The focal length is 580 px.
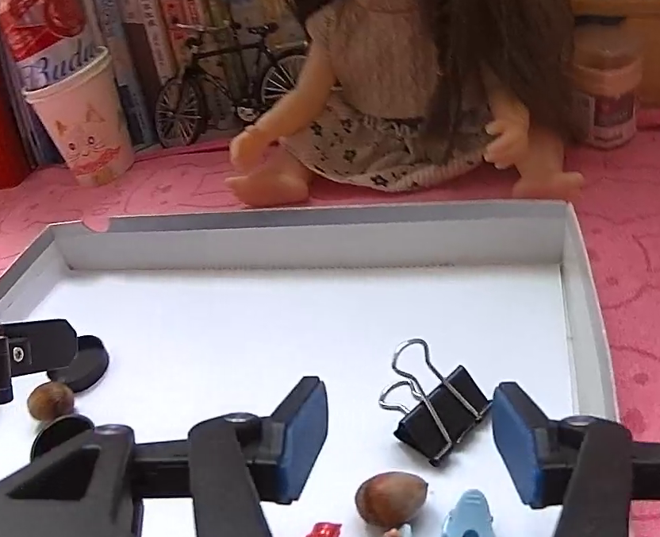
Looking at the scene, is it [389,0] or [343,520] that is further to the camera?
[389,0]

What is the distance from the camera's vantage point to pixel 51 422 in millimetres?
242

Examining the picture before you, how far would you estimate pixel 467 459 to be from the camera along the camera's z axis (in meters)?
0.20

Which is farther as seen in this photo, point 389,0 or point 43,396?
point 389,0

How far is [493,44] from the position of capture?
303 mm

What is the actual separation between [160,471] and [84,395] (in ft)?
0.66

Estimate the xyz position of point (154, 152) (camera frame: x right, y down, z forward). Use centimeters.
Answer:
(-16.0, -10.2, 50.9)

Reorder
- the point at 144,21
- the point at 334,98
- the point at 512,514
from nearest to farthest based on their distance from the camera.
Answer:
the point at 512,514
the point at 334,98
the point at 144,21

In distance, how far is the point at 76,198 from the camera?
463 millimetres

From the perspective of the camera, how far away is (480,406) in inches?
8.23

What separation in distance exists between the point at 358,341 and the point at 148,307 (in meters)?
0.12

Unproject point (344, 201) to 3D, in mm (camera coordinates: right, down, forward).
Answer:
(9, -42, 366)

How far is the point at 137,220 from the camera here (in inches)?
12.93

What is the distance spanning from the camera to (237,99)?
474 millimetres

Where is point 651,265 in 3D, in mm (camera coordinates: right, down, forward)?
(156, -1, 259)

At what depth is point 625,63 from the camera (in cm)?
33.0

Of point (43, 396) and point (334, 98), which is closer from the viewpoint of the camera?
point (43, 396)

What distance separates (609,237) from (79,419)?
27.2 centimetres

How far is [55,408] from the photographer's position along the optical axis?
242 millimetres

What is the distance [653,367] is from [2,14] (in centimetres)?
48.7

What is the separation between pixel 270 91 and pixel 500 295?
0.931 ft

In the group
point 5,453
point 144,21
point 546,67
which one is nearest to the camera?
point 5,453

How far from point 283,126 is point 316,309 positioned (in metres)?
0.14
